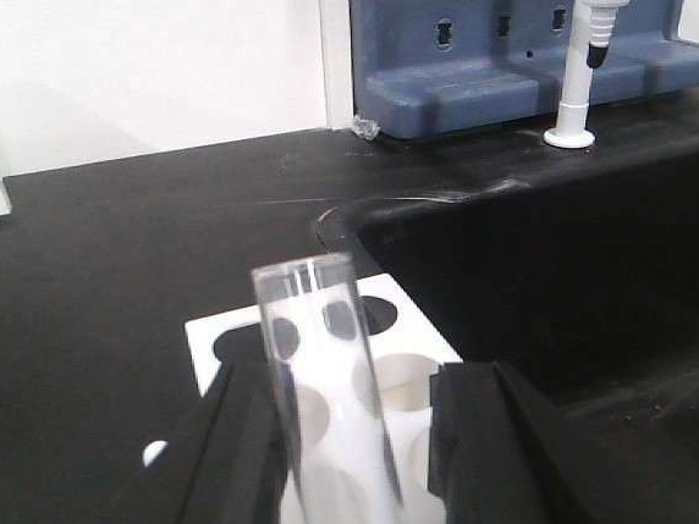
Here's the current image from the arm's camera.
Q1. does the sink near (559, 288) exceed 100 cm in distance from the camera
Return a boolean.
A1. False

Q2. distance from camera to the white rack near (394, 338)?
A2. In this image, the depth of the white rack near (394, 338) is roughly 17.7 cm.

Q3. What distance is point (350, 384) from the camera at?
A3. Along the camera's viewing axis, point (350, 384) is 10.9 cm out.

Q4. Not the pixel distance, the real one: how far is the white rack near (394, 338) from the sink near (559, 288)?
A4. The distance of the white rack near (394, 338) from the sink near (559, 288) is about 41.6 cm.

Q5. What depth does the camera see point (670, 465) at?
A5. The depth of point (670, 465) is 57.6 cm.

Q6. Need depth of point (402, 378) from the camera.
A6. From where the picture was taken, point (402, 378) is about 16.9 cm away.

